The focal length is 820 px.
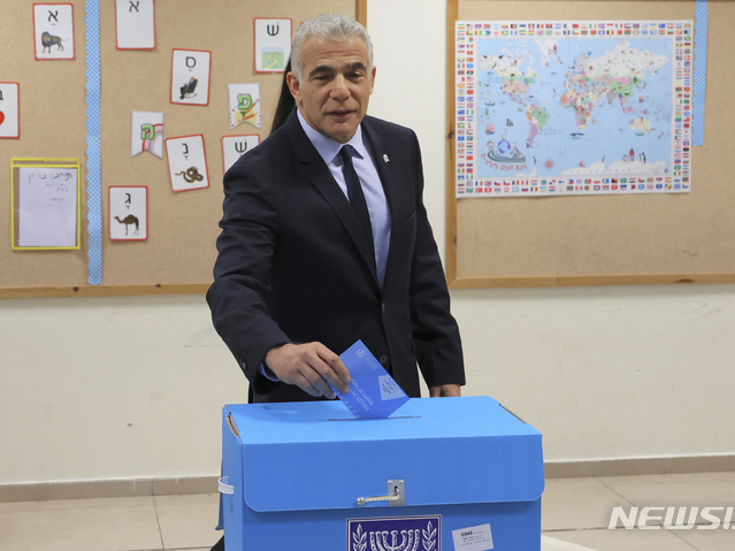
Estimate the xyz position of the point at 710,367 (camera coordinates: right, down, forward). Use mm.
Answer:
(1438, 386, 3429)

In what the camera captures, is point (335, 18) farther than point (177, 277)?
No

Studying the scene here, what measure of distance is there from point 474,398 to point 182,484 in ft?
7.17

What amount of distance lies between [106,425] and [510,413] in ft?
7.61

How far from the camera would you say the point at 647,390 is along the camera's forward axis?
3403 mm

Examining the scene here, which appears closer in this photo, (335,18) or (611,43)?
(335,18)

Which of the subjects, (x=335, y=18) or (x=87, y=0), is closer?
(x=335, y=18)

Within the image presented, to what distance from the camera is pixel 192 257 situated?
3.08m

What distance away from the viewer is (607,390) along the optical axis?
3.38 metres

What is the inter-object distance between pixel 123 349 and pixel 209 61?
3.70 ft

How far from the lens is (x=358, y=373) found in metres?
1.10

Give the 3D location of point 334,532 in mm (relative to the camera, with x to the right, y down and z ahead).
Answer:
(-41, 312, 994)

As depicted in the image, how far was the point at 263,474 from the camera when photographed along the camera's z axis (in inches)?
38.4

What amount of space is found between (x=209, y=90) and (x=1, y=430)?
1.50 m

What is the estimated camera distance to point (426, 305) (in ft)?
5.40

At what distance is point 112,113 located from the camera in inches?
117

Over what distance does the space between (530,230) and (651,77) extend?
0.77 metres

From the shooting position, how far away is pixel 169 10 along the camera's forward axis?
9.78 ft

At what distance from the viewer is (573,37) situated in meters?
3.18

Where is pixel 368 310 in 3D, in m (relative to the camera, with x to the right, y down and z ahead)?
(0.00, 0.06, 1.47)

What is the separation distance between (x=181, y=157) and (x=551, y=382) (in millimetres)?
1718
